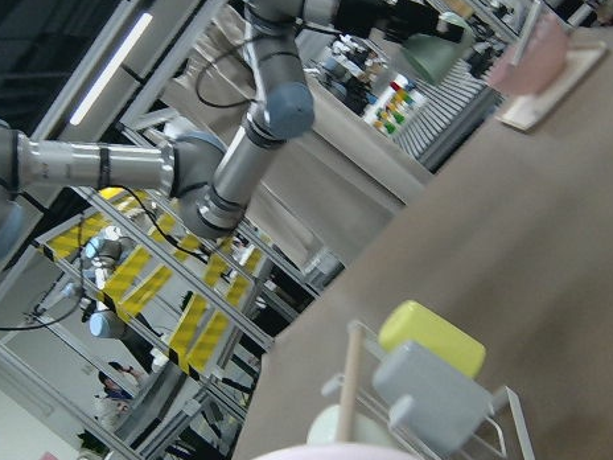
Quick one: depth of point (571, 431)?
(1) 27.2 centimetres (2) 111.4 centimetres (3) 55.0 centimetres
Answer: (3)
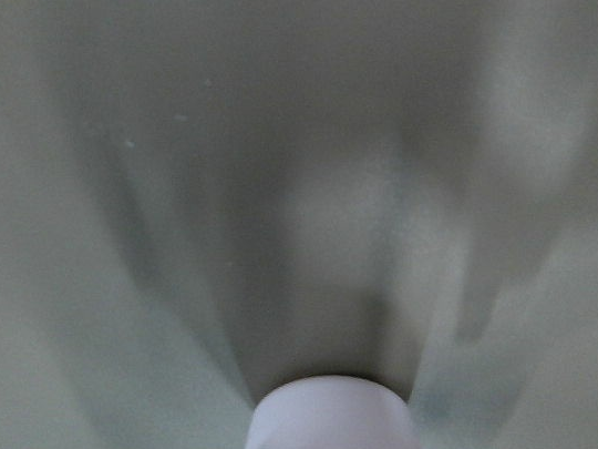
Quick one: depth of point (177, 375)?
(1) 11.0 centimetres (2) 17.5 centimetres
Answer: (2)
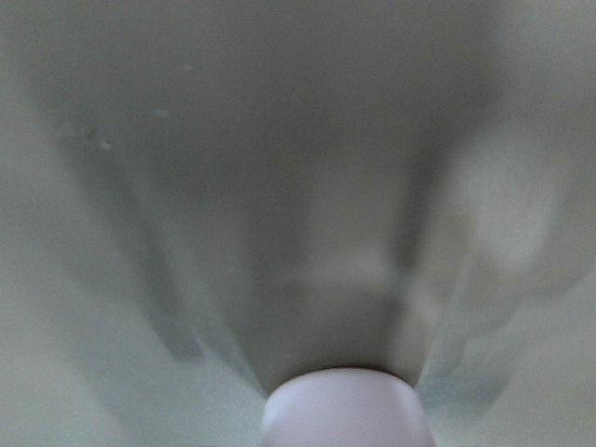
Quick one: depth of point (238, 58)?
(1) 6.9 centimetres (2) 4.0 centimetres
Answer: (1)
